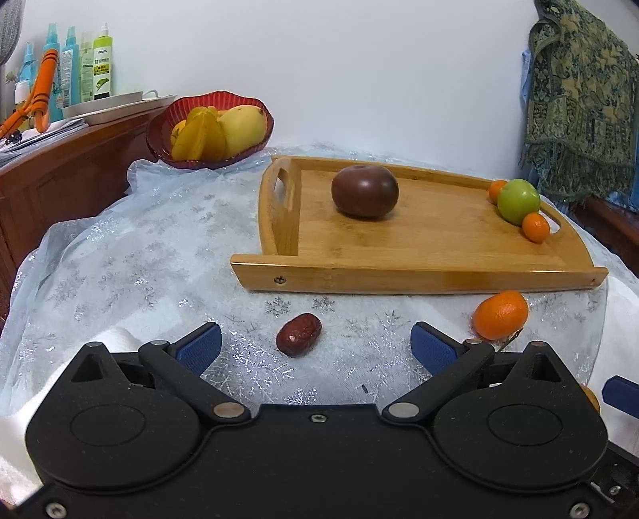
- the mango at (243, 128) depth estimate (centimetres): 41.1
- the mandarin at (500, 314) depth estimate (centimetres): 16.4
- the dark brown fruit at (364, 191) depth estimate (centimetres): 26.7
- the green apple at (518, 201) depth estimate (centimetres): 29.9
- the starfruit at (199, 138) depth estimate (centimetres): 37.6
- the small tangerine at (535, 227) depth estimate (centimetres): 27.4
